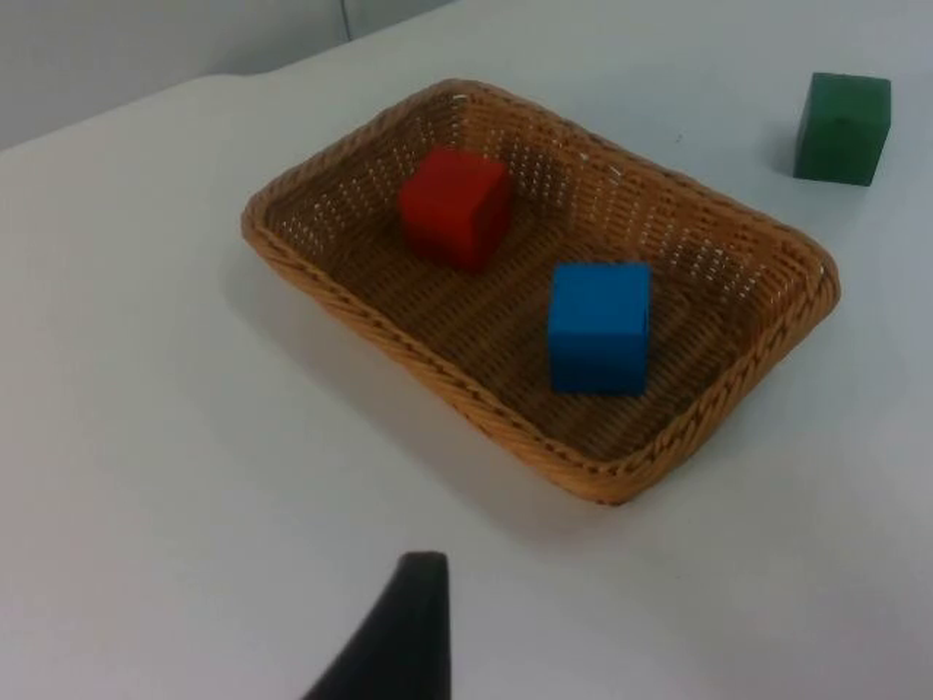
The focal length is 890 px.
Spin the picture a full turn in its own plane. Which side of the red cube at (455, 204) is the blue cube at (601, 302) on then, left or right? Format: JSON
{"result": "right"}
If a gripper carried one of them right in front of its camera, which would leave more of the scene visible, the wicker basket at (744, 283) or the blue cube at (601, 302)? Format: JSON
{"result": "the blue cube"}
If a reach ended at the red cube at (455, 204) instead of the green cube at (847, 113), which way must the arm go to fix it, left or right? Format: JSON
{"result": "right"}
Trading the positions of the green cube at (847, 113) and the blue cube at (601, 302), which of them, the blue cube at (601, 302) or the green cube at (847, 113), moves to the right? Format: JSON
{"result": "the blue cube"}
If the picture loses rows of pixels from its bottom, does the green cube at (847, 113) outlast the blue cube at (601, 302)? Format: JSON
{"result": "yes"}
